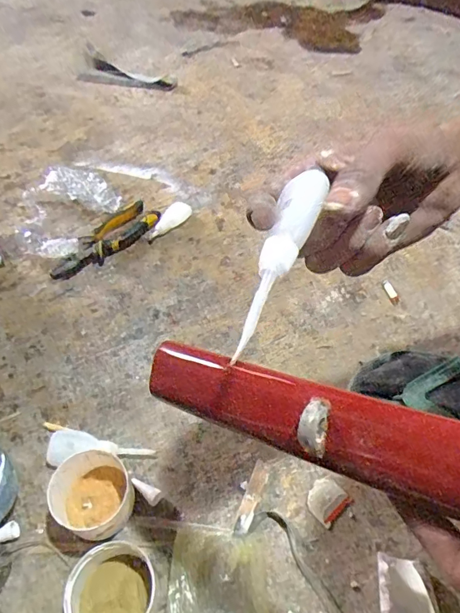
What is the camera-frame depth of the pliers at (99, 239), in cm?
59.2
